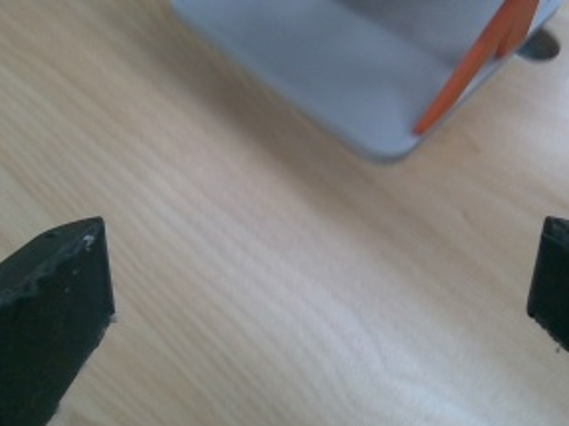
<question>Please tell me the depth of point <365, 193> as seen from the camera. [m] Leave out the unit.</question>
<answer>0.277</answer>
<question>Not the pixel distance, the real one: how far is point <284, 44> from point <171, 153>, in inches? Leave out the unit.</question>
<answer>5.0</answer>
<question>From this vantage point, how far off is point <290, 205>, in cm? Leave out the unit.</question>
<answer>27.2</answer>
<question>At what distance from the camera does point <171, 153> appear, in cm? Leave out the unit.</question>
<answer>28.8</answer>
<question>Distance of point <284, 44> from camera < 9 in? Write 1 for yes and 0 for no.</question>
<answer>0</answer>
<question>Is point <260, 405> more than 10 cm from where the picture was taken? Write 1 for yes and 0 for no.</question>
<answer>1</answer>
